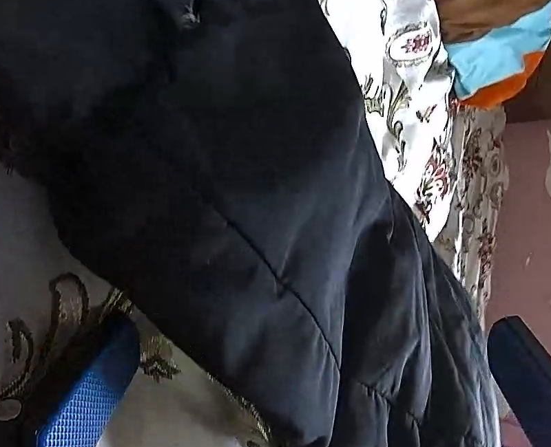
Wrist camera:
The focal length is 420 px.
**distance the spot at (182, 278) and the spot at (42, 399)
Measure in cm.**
3.8 cm.

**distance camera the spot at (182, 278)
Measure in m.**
0.077 m.

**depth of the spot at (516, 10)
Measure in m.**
0.525 m.

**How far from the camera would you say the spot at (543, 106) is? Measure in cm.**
112.6 cm.

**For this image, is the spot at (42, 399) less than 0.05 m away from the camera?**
Nope.

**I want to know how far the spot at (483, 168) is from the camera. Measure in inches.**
41.9 in.

